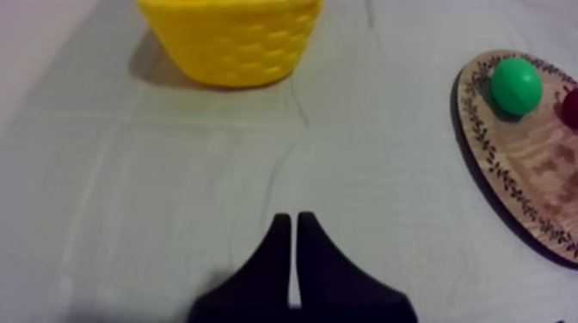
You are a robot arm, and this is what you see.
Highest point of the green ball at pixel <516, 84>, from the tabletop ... 2.6 in
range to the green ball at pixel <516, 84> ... 11.8 in
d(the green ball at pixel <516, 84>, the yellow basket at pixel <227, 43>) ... 12.2 in
